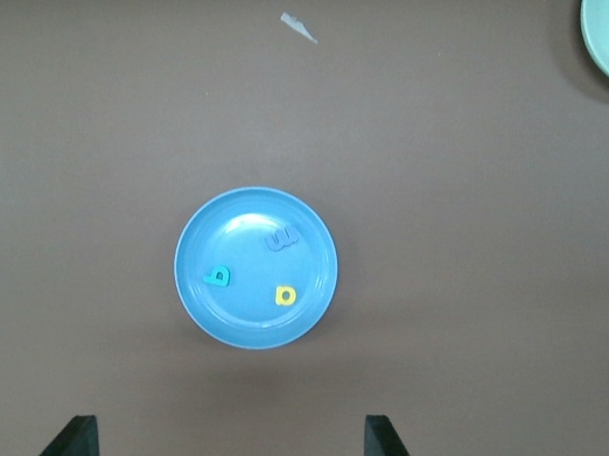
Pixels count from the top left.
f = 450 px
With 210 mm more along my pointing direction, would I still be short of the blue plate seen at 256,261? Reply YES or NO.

YES.

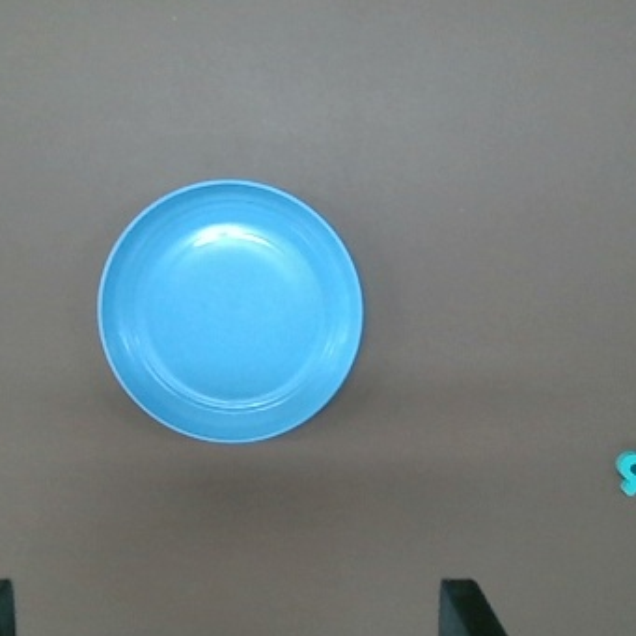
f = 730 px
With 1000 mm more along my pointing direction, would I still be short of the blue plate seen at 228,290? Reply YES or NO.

NO.

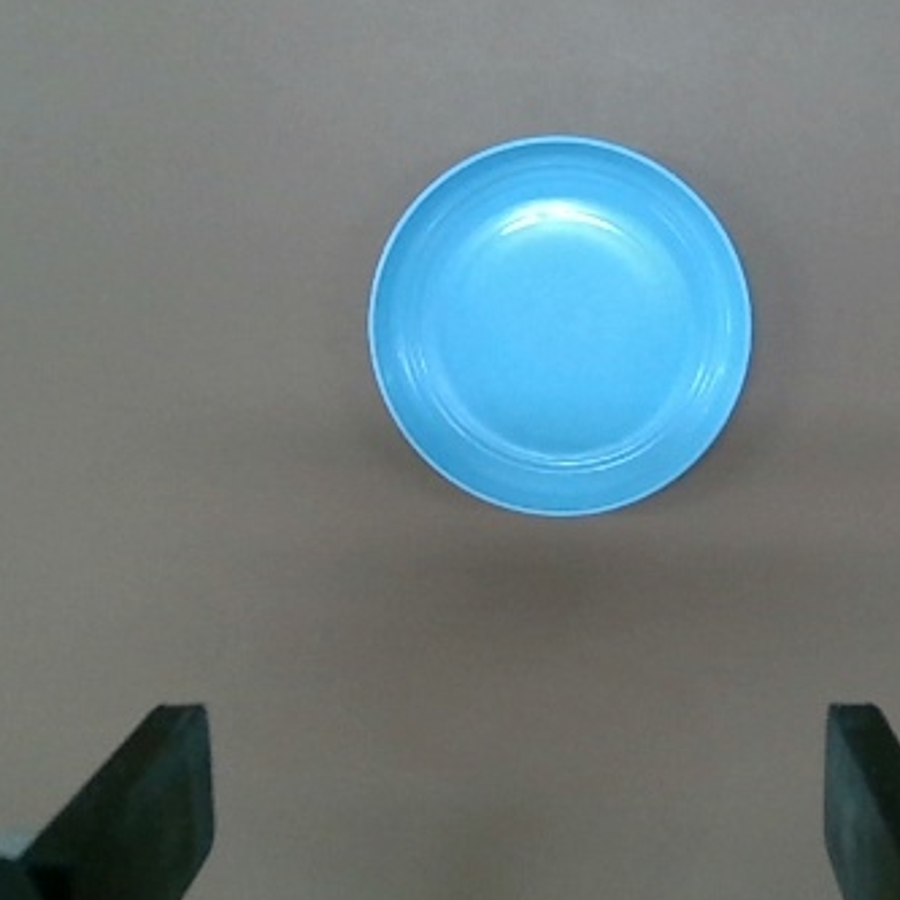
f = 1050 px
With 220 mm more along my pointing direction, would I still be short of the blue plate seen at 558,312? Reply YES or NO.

YES.

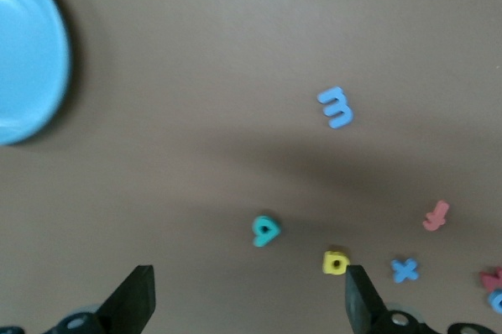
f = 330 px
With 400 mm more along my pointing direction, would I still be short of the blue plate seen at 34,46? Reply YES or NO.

NO.

